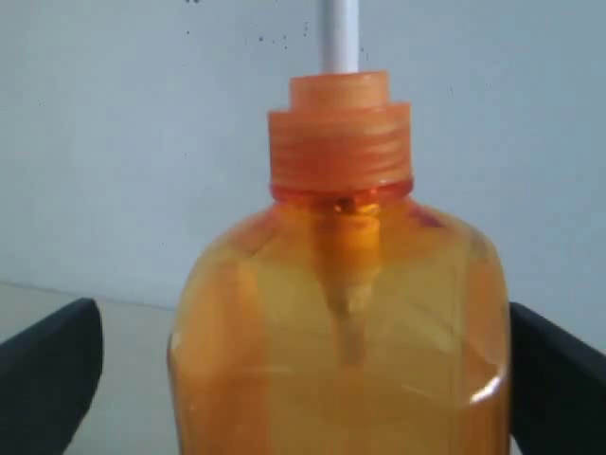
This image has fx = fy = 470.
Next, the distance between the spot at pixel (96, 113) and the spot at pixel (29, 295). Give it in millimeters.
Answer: approximately 255 mm
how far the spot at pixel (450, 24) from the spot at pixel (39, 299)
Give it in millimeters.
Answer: approximately 529 mm
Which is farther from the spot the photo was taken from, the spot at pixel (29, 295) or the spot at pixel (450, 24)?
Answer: the spot at pixel (29, 295)
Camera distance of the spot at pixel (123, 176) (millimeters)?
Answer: approximately 477 mm
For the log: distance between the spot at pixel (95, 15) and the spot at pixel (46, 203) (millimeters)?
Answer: approximately 219 mm
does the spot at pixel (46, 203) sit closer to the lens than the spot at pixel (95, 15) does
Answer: no
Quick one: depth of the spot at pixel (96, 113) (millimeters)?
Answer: approximately 463 mm
